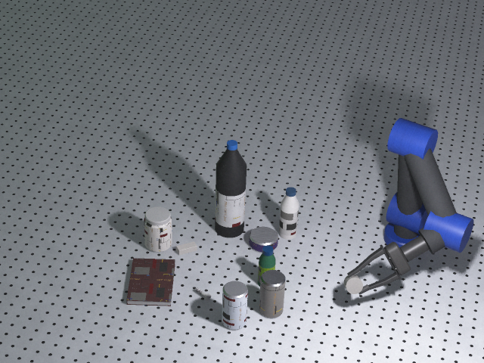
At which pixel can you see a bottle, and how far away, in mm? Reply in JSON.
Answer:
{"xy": [230, 192], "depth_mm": 2840}

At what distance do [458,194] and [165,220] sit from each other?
96.7 cm

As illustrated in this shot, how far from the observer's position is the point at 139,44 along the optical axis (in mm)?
3869

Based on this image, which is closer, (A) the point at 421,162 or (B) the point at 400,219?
(A) the point at 421,162

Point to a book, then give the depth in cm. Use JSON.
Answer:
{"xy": [151, 282], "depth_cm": 274.9}

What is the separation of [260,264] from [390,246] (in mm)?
362

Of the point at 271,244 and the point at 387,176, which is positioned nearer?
the point at 271,244

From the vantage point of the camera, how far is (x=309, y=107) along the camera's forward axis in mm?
3539

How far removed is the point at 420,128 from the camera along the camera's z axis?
2633mm

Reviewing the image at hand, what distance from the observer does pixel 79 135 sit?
3348mm

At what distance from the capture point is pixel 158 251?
112.95 inches

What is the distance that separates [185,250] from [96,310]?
0.335 m

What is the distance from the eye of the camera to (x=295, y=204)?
2.877 meters

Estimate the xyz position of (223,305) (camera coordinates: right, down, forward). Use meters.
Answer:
(-0.049, 0.327, 2.602)

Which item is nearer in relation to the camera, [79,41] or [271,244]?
[271,244]

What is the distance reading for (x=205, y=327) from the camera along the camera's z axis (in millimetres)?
2636

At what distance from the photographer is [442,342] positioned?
2.623m

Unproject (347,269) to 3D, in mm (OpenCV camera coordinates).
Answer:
(303, 253, 2844)

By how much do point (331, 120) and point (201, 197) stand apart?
64.1 centimetres
